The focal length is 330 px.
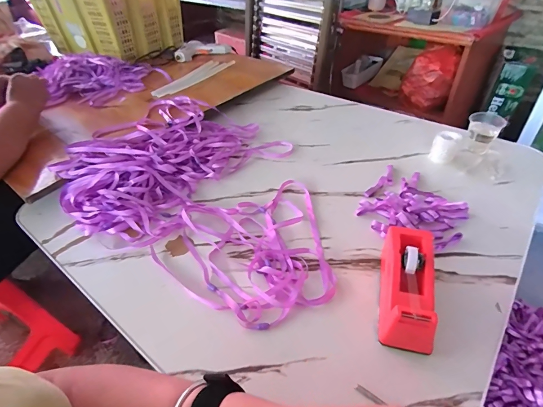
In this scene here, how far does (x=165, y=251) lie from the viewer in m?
0.55

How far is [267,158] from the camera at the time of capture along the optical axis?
29.52 inches

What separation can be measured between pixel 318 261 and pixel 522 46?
71.60 inches

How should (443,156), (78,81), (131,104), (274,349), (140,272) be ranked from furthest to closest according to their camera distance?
(78,81) → (131,104) → (443,156) → (140,272) → (274,349)

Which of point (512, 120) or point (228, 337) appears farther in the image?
point (512, 120)

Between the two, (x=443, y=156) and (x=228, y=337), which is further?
(x=443, y=156)

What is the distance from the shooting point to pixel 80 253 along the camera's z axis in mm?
553

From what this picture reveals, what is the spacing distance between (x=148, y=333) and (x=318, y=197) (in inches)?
14.55

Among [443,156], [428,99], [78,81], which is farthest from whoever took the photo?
[428,99]

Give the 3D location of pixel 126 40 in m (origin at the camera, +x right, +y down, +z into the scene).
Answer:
(-0.498, -0.559, 1.120)

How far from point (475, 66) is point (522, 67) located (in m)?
0.19

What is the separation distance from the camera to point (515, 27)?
5.244ft

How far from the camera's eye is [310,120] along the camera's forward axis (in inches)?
34.83

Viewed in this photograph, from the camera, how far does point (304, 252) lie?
519 mm

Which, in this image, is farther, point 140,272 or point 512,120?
point 512,120

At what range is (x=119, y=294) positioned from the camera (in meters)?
0.51

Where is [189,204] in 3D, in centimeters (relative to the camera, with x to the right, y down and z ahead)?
(-15.5, 0.1, 62.1)

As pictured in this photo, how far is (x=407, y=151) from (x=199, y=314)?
0.56 m

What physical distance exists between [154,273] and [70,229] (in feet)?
0.66

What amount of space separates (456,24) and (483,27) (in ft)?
0.38

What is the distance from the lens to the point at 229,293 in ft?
1.54

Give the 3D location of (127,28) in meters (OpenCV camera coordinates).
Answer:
(-0.476, -0.577, 1.078)

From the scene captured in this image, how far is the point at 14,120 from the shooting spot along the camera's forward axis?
0.74 metres
